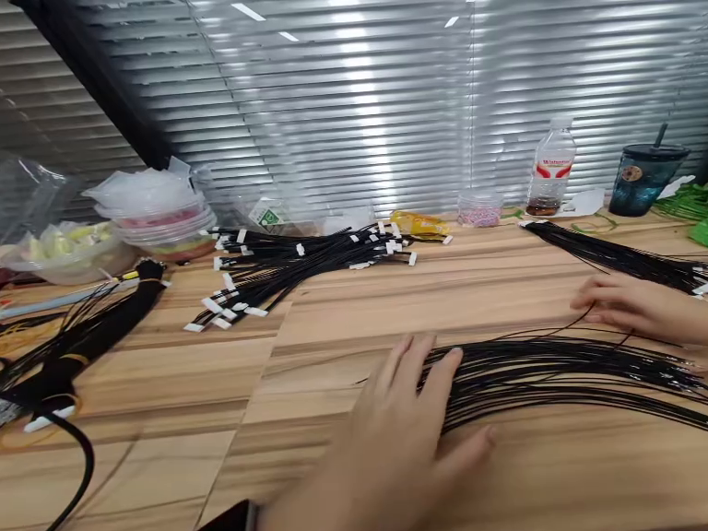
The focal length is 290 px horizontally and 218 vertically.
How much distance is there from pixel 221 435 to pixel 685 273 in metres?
0.540

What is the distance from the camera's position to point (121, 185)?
0.494 metres

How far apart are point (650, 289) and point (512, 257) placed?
179 mm

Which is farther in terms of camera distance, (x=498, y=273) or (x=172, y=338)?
(x=172, y=338)

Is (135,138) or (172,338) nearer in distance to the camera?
(172,338)

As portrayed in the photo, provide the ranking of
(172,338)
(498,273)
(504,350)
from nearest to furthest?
(504,350)
(498,273)
(172,338)

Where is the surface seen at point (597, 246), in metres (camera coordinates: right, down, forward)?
(0.360, -0.033, 0.366)

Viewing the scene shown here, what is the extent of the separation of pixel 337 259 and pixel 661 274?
1.450 ft

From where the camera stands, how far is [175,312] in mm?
458

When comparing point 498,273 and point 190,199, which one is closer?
point 498,273

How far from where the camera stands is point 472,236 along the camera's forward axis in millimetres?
473

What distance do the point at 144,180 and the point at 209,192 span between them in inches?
3.34

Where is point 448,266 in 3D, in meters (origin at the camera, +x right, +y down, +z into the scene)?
(0.138, 0.003, 0.409)

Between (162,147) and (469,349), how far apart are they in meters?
0.620

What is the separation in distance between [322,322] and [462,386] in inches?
6.99

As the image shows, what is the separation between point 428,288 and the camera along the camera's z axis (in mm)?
373

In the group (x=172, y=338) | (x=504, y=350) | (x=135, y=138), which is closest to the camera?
(x=504, y=350)

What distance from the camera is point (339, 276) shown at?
1.446 ft

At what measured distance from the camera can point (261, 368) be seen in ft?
1.105

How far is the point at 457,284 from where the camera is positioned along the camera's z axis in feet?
1.211

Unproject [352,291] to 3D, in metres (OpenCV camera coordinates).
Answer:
(0.002, 0.044, 0.402)

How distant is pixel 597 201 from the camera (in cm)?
46.3

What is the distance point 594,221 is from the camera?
0.436 metres
